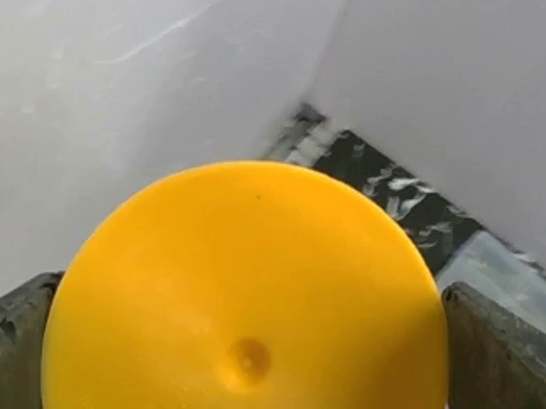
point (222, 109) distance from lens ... 667 mm
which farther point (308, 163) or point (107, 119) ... point (308, 163)
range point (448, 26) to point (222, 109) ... 247 mm
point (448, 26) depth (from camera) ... 730 mm
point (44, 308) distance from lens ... 130 mm
